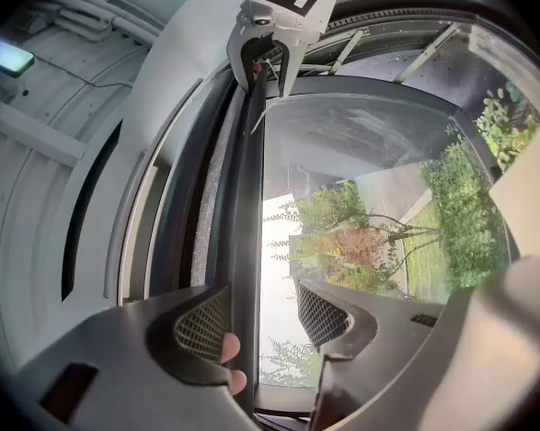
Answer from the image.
1. Checking: how far is the surface at (164,259) from the surface at (368,100)? Tell me briefly.
Around 0.591 meters, point to point.
2. Checking: how far is the surface at (162,238) from the surface at (268,134)? Tell me briefly.
Around 0.285 meters, point to point.
3. Checking: how far is the surface at (188,262) from the surface at (193,192)? Tell me briefly.
Around 0.076 meters, point to point.
4. Where along the depth axis is the surface at (164,259), counting from the camera? Tell me briefly.
Its depth is about 0.112 meters.
5. delta depth the surface at (344,130) vs the surface at (188,262)? Tell me briefly.
0.156 meters behind.
